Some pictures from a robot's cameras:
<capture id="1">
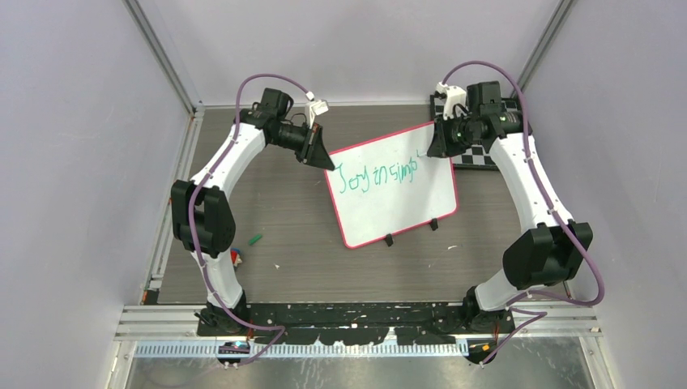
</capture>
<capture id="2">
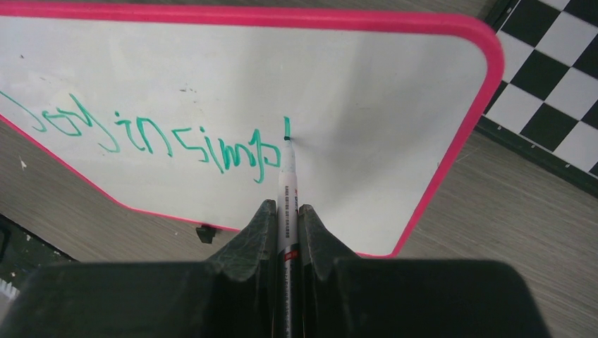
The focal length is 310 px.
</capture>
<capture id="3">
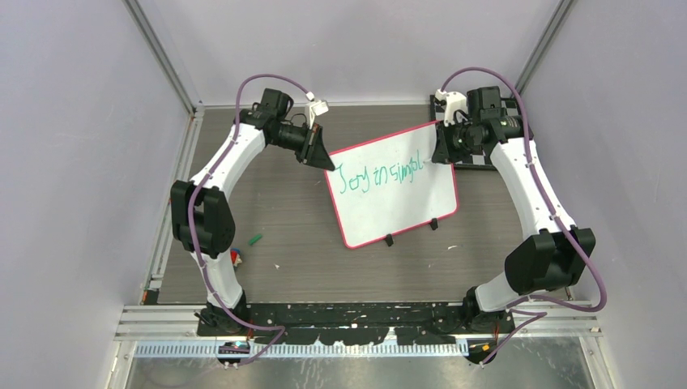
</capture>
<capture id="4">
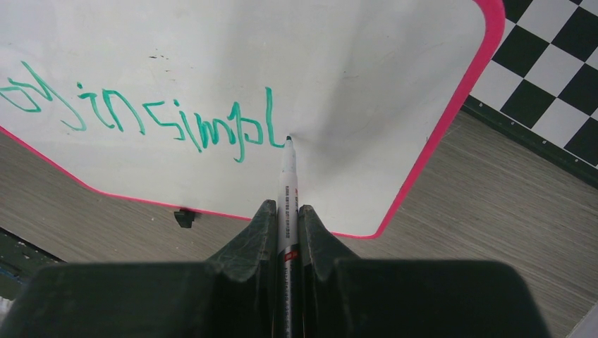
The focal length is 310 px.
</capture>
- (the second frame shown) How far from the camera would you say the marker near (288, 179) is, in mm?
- approximately 151 millimeters
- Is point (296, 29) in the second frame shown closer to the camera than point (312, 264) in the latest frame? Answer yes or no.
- no
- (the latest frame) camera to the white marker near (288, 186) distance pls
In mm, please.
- approximately 143 millimeters
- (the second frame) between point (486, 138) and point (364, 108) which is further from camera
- point (486, 138)
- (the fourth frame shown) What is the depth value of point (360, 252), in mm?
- approximately 371 millimeters
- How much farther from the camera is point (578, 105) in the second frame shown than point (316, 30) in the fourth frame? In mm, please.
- 161 millimeters
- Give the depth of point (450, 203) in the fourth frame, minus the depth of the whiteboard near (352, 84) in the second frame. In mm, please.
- 201 millimeters
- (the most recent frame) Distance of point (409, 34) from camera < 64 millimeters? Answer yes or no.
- no
